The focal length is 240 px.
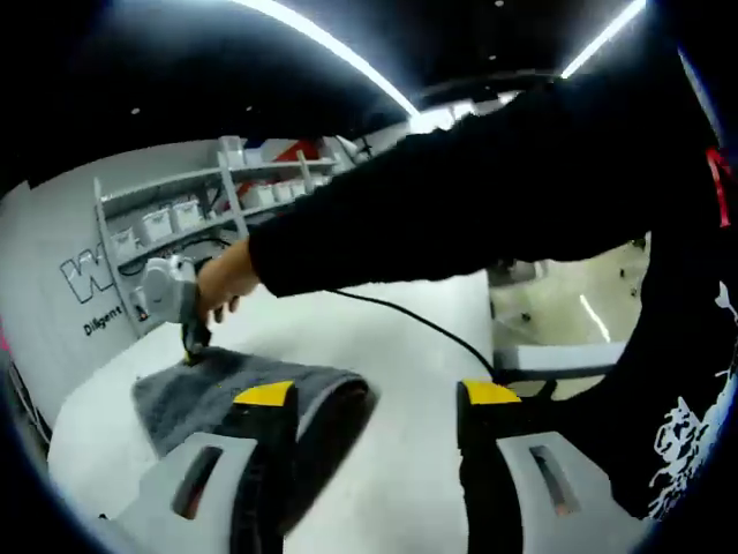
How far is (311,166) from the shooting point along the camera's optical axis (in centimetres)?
382.2

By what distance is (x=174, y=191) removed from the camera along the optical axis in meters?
1.859

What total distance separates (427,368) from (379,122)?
6168 mm

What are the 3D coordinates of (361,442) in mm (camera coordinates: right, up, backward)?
(-9, -126, -155)

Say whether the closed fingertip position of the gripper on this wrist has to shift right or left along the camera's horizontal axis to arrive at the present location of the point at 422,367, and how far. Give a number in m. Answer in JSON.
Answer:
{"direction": "right", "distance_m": 0.049}

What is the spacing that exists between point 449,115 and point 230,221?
203.56 inches

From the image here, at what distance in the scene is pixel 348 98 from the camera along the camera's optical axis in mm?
3455

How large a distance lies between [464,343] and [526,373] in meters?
0.140

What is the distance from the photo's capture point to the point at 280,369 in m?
0.227

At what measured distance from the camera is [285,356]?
0.988 feet

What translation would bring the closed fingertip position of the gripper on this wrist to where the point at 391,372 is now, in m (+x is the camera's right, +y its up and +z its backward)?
(0.020, -0.042, -0.099)

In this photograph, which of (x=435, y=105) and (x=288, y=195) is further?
(x=435, y=105)

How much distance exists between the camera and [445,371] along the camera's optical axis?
0.202m

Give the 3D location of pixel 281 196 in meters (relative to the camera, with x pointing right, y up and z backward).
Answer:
(-1.228, 1.071, -3.023)

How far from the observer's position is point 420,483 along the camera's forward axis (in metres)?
0.110

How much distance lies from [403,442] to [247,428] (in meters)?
0.121

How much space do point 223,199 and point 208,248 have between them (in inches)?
27.83

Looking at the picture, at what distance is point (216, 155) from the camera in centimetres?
228.9

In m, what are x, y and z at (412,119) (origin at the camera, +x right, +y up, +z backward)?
(0.950, 3.809, -5.031)

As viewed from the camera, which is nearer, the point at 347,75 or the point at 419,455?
the point at 419,455

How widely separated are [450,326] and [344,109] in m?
4.811

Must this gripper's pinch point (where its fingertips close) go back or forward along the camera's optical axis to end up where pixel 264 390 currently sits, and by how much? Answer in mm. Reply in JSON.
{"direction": "back", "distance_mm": 30}

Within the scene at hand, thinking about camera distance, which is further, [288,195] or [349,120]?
[349,120]

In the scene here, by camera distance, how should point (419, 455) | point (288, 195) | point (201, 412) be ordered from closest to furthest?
point (419, 455), point (201, 412), point (288, 195)

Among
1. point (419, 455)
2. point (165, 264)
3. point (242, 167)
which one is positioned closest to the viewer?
point (419, 455)

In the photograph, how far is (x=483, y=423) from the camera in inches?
2.79

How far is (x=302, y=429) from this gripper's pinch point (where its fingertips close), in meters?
0.071
